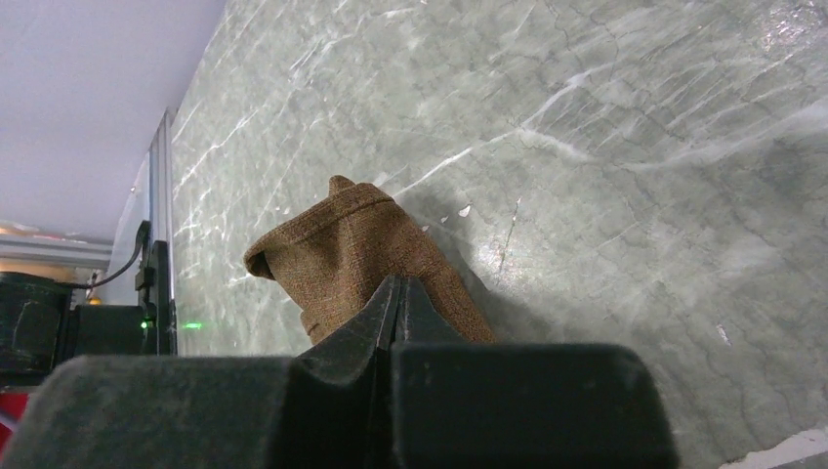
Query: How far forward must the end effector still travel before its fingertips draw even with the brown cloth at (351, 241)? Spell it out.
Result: Fifteen millimetres.
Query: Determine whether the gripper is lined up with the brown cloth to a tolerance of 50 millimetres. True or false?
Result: True.
